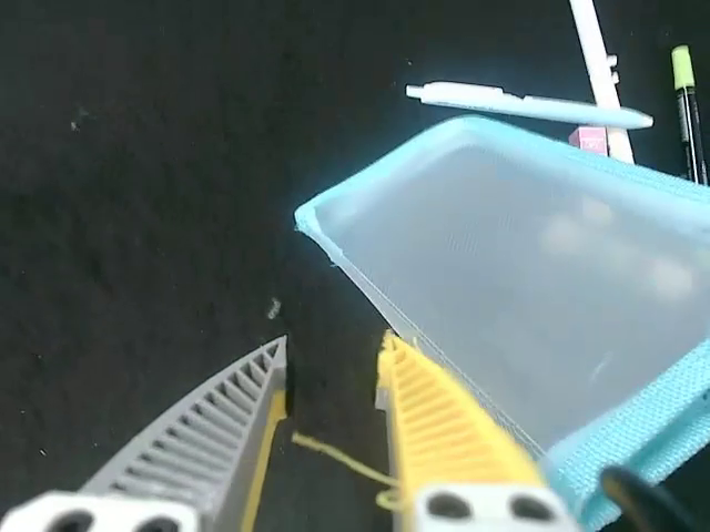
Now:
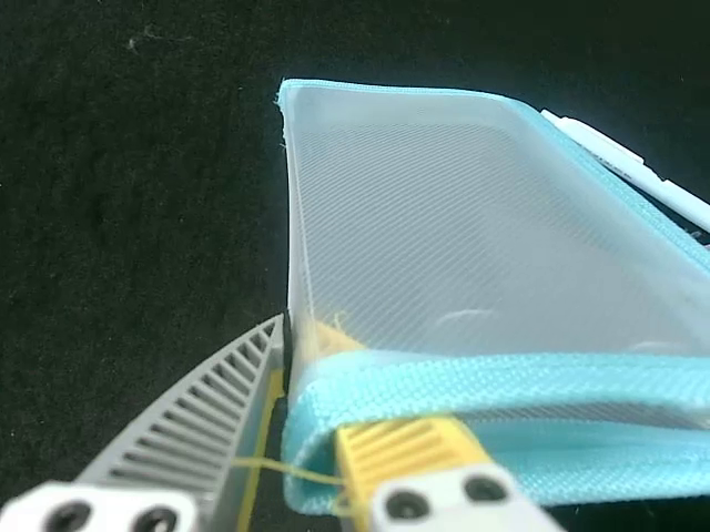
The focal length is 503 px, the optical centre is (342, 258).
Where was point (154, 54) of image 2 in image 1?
[95, 128]
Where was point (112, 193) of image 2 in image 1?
[101, 248]
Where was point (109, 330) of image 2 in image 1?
[135, 351]
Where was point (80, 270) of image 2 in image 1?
[99, 314]
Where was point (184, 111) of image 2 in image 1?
[133, 166]
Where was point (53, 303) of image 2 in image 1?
[88, 343]
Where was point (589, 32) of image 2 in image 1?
out of view
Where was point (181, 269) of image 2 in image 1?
[172, 290]
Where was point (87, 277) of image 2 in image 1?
[105, 317]
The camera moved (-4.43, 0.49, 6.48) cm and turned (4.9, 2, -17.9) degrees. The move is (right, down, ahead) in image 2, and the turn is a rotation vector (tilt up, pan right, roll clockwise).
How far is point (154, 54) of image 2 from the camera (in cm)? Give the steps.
In image 1: (95, 128)
Lens distortion: small
Corrected for the turn = (95, 128) rotated by (-4.9, -2, 17.9) degrees = (125, 99)
Disparity in y = 99 - 54 = 45 px
Pixels from centre = 99 - 258 = -159 px
Depth = (focal length · move down - pixels from centre · move ahead) / disparity = (503 · 0.49 - (-159) · 6.48) / 45 = (246.47 - (-1030.32)) / 45 = 1276.79 / 45 = 28.4 cm
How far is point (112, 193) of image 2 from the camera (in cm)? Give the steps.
In image 1: (101, 248)
Lens distortion: small
Corrected for the turn = (101, 248) rotated by (-4.9, -2, 17.9) degrees = (89, 213)
Disparity in x = 89 - 112 = -23 px
Pixels from centre = 89 - 342 = -253 px
Depth = (focal length · move right - pixels from centre · move ahead) / disparity = (503 · (-4.43) - (-253) · 6.48) / (-23) = (-2228.29 - (-1639.44)) / (-23) = -588.85 / (-23) = 25.6 cm
